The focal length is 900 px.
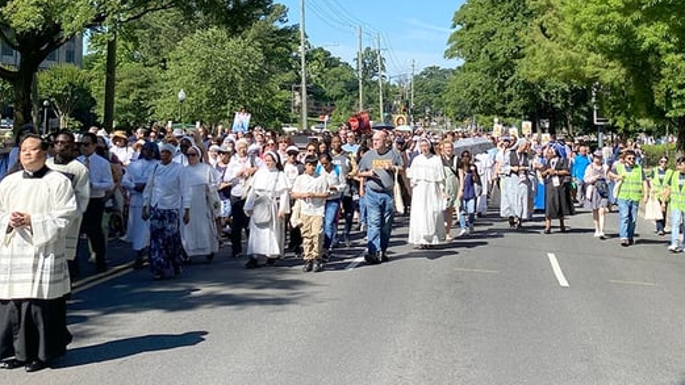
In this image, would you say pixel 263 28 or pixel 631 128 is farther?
pixel 263 28

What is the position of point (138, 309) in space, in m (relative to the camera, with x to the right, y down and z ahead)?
(-2.06, 1.18, 9.09)

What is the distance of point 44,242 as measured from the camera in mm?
6413

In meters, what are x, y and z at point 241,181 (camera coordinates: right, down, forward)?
(-1.57, -0.16, 13.90)

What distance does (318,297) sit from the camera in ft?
32.9

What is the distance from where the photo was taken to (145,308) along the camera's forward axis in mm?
9171

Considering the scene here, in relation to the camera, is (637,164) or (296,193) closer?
(296,193)

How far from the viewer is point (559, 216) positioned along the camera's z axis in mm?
17968

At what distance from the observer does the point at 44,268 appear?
255 inches

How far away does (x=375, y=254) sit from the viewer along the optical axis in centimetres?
1291

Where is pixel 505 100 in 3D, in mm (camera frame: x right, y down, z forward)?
(8882, -5034, 49454)

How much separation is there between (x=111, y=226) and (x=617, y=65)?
1733cm

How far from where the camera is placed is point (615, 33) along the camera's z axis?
1997cm

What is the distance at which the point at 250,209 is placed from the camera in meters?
12.7

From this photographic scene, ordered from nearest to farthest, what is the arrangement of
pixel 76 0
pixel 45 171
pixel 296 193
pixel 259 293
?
pixel 45 171 → pixel 259 293 → pixel 296 193 → pixel 76 0

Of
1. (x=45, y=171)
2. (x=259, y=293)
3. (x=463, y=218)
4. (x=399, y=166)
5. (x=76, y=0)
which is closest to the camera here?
(x=45, y=171)

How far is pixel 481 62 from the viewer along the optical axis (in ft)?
160

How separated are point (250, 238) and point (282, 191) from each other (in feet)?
2.70

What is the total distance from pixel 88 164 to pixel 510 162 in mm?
9502

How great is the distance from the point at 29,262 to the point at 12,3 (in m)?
21.6

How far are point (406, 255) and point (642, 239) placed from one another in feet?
19.0

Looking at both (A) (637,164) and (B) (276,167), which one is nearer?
(B) (276,167)

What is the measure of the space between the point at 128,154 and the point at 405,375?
443 inches
